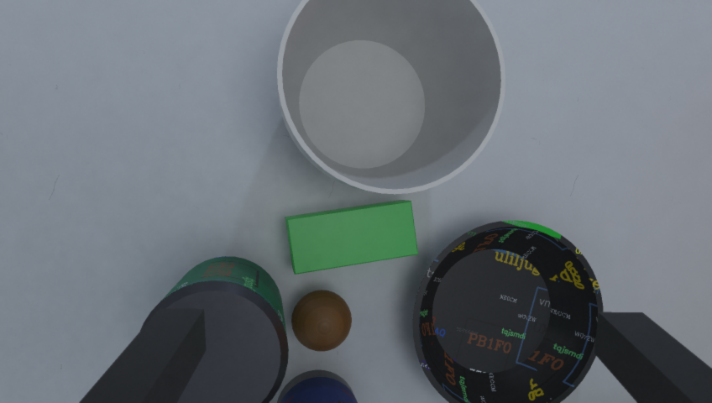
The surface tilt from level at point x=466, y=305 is 0°.
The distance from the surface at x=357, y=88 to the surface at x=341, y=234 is 10.1 cm.
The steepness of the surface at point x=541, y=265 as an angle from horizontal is 52°.
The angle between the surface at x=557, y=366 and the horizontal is 58°.
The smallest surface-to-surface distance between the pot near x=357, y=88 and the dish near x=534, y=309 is 5.2 cm.
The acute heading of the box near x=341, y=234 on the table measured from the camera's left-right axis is 8°.
